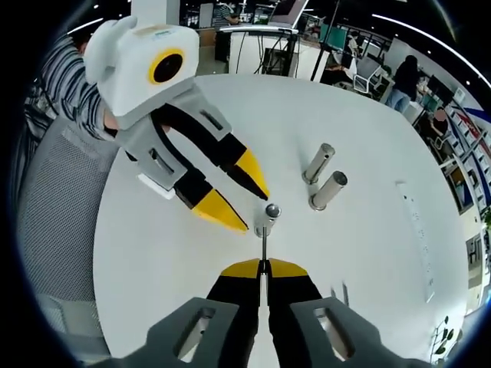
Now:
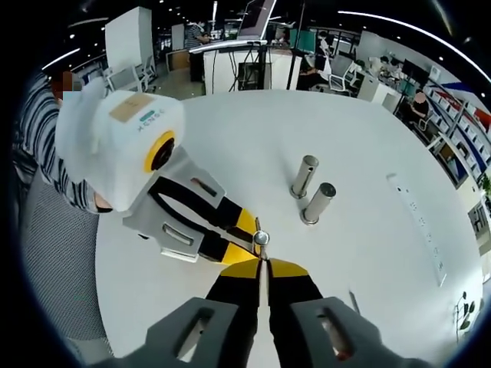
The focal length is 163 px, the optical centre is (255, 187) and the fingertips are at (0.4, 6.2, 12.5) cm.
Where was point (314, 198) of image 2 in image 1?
[325, 185]
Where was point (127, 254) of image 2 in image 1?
[130, 207]
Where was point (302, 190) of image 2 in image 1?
[314, 176]
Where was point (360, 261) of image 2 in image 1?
[358, 256]
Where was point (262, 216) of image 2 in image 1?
[273, 194]
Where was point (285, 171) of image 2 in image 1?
[300, 157]
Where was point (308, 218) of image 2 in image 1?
[315, 204]
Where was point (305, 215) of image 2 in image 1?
[314, 200]
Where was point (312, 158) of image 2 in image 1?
[329, 147]
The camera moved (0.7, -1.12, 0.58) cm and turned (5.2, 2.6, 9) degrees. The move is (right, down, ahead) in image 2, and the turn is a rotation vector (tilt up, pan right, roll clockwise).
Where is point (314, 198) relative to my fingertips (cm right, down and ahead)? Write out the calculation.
Match in image 1: (325, 185)
Lens distortion: too large to triangulate
Depth ≈ 17.0 cm
Right of the camera ≈ 6.5 cm
Down from the camera ≈ 1.2 cm
Offset = (right, down, depth) - fingertips = (6.5, 1.2, 17.0) - (0.4, 6.2, 12.5) = (6.1, -5.0, 4.5) cm
Between the fingers? no
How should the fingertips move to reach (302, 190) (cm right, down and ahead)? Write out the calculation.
Match in image 1: (314, 176)
Lens distortion: small
Without the rotation = (314, 176) rotated by (-5.2, -2.6, -9) degrees = (304, 182)
Parallax in y = 182 - 190 = -8 px, too small to triangulate
Depth ≈ 21.2 cm
Right of the camera ≈ 6.3 cm
Down from the camera ≈ 0.4 cm
Offset = (right, down, depth) - fingertips = (6.3, 0.4, 21.2) - (0.4, 6.2, 12.5) = (5.9, -5.8, 8.7) cm
Between the fingers? no
